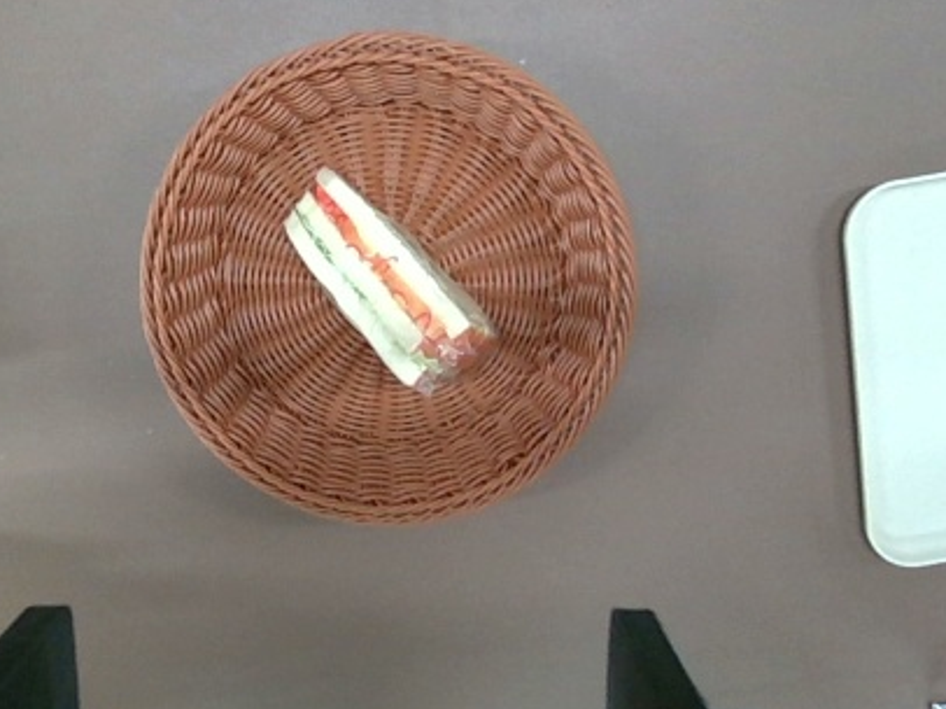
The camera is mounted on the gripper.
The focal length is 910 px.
the round reddish-brown wicker basket span across	289 mm.
